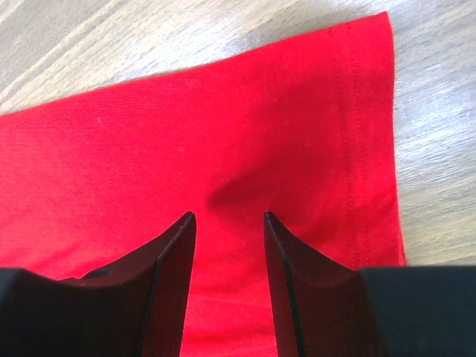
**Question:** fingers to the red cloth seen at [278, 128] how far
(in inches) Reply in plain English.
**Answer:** The gap between the jaw tips and the red cloth seen at [278, 128] is about 2.0 in.

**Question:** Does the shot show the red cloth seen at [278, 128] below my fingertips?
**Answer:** No.

